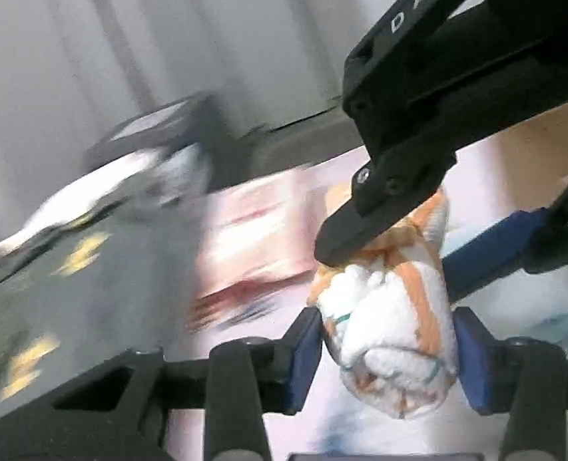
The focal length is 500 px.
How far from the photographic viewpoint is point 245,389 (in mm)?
88

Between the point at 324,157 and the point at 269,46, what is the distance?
0.695 m

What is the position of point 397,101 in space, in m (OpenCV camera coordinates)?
(0.026, -0.031, 0.113)

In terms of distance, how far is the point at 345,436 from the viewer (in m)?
0.261

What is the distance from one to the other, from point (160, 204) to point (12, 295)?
12.80 inches

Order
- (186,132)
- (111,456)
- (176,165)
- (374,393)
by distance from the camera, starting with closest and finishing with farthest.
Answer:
(111,456) < (374,393) < (176,165) < (186,132)

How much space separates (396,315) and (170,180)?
584 mm

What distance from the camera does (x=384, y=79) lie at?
108 millimetres

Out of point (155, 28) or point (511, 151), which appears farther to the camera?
point (155, 28)

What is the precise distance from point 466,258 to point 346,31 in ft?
7.400

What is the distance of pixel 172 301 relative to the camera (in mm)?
488

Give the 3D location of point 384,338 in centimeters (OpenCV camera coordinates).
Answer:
(2.5, 2.8, 12.4)

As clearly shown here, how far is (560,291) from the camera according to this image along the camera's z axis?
22.5cm

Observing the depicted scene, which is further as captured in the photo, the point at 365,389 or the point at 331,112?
the point at 331,112

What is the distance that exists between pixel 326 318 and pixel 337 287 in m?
0.010

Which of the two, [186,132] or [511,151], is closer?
[511,151]

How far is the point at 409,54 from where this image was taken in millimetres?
104

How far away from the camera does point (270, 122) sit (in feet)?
7.968

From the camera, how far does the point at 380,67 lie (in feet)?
0.347

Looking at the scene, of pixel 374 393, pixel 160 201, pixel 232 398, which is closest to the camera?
pixel 232 398

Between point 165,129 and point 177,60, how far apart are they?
71.6cm

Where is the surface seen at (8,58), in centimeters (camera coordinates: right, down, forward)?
(-148.4, -84.3, 219.9)

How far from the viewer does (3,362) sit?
49.9 centimetres
